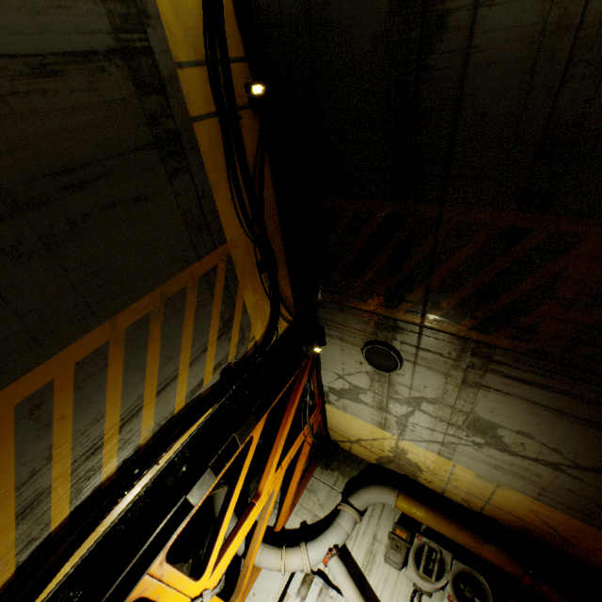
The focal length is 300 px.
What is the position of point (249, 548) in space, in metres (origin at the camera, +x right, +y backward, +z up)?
(-1.18, -6.93, -5.71)

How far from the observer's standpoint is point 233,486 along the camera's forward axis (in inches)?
217

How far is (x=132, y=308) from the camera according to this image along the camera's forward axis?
294 cm

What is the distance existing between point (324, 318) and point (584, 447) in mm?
4763

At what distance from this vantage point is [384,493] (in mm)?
7906

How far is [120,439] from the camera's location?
3184 mm

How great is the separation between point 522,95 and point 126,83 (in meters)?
3.60

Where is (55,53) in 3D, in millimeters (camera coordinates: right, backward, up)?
(-1655, -2033, 1674)

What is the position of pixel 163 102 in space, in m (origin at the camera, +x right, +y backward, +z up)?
(-1.24, -2.71, 1.79)

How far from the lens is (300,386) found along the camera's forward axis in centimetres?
680

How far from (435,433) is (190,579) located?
5355 mm

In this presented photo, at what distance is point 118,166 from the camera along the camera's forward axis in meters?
2.53

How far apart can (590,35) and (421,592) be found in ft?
32.2

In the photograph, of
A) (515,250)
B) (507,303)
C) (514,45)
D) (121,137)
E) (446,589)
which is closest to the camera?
(121,137)

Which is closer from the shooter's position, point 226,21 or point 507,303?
point 226,21

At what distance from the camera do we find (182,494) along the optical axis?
424 centimetres

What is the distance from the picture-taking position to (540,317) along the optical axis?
13.2ft

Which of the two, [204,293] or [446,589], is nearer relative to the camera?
[204,293]

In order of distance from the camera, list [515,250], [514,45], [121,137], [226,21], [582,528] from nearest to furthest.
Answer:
[121,137] → [514,45] → [226,21] → [515,250] → [582,528]

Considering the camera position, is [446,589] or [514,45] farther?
[446,589]

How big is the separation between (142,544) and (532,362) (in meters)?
5.91

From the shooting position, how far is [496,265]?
3.96 m

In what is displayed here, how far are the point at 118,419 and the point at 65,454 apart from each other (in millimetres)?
481
